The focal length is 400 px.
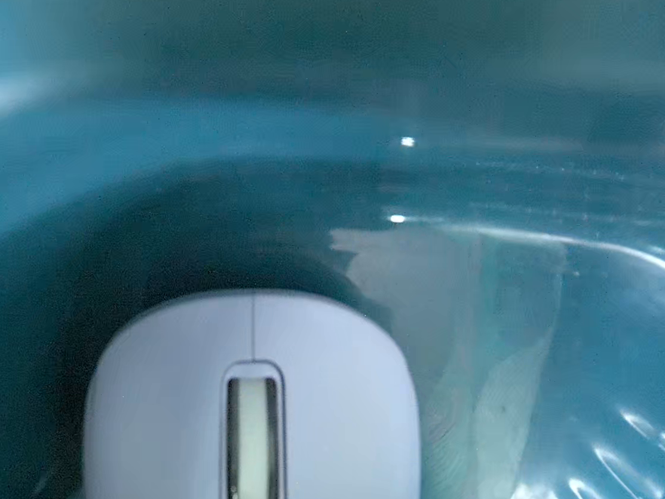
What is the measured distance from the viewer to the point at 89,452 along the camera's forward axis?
57 millimetres

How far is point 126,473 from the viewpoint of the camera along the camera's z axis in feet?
0.182

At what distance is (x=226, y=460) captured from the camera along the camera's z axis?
0.058 metres

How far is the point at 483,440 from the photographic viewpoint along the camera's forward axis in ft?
0.346

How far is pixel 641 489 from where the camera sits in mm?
115

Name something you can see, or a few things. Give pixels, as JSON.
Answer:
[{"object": "lavender mouse", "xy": [250, 452]}]

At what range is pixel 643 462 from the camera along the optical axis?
0.113 meters
